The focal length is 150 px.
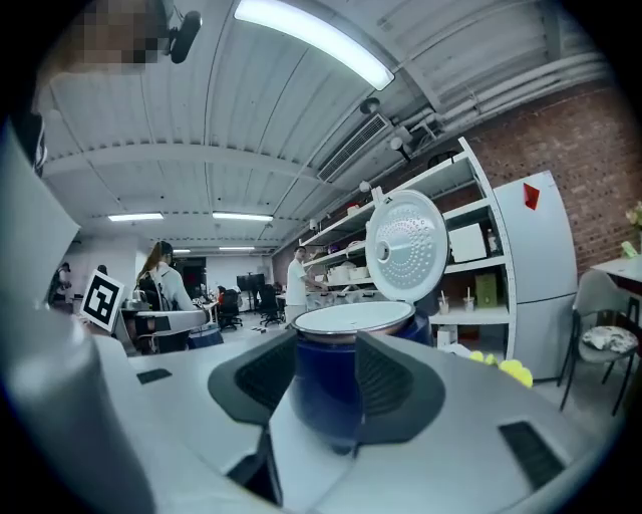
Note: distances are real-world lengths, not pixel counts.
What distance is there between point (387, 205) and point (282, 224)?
14.112 feet

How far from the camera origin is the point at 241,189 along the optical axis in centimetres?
242.8

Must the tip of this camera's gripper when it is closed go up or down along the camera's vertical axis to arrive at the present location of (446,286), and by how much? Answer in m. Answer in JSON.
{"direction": "down", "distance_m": 0.267}

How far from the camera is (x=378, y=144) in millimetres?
1510

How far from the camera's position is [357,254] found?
2331 mm

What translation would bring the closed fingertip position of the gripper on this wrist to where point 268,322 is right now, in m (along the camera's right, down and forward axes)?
(-1.576, 1.760, 3.829)

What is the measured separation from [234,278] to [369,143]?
19.542 feet

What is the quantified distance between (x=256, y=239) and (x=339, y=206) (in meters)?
3.487

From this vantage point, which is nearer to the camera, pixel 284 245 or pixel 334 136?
pixel 334 136

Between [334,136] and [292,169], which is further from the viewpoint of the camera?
[292,169]

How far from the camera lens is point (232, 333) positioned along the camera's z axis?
3.097 meters

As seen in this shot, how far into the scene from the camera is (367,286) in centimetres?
194.1

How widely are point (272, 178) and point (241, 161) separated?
2.402 ft

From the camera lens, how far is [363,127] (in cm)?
136.9

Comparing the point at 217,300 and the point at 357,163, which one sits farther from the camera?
the point at 217,300

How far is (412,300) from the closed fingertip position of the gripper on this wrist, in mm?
273

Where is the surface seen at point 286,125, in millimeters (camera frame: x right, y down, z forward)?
(-450, -1566, 1424)

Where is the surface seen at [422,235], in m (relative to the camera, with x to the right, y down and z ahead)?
(0.209, -0.049, 0.287)

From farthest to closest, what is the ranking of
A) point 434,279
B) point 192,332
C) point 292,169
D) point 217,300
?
point 217,300, point 292,169, point 192,332, point 434,279

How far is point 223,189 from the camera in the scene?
2291 mm

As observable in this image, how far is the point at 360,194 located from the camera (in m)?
2.496

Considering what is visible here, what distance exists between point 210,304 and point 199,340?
2875mm

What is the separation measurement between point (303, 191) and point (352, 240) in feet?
4.597

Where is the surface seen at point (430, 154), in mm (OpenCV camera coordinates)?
(1374, -1350, 1486)

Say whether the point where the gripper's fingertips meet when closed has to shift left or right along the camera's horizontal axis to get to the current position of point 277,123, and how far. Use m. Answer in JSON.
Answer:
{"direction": "left", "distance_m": 0.540}

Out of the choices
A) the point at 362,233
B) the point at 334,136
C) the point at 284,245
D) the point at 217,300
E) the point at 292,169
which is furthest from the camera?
the point at 284,245

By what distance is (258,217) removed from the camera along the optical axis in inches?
111.54
